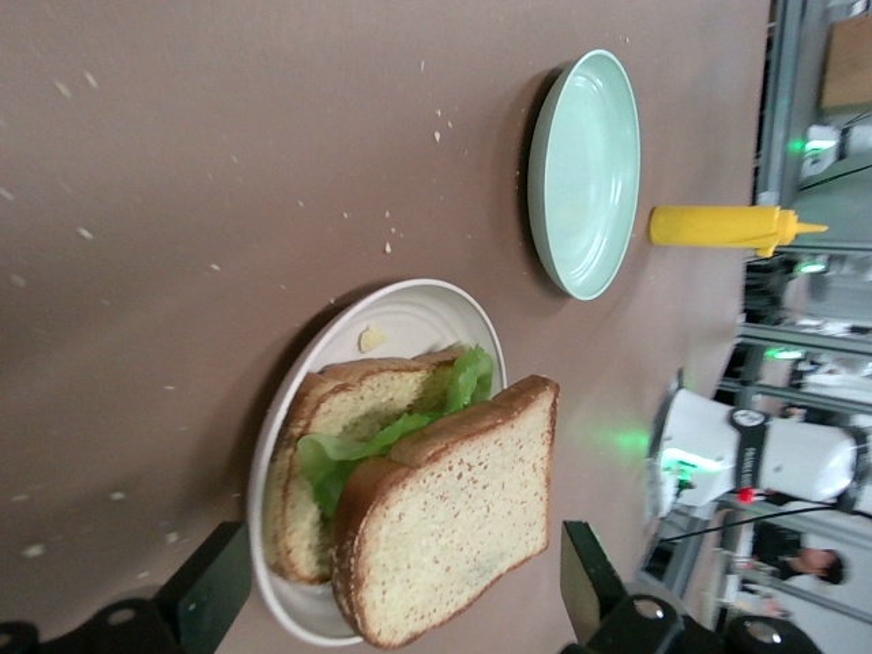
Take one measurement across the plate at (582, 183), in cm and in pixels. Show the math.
Actual span ≈ 19.5 cm
Opposite edges: (575, 296), (592, 51)
Span in pixels = √((592 − 575)² + (296 − 51)²) = 246 px
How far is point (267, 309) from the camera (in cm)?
24.3
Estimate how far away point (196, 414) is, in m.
0.223
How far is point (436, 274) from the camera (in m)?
0.340
